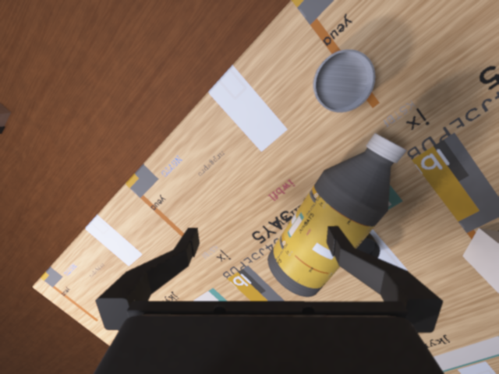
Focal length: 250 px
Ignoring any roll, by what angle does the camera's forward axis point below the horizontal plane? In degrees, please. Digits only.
65
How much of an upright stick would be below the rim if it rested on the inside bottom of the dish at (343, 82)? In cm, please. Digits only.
1.8
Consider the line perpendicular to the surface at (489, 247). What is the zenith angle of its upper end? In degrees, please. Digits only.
90
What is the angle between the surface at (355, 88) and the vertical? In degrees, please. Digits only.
90
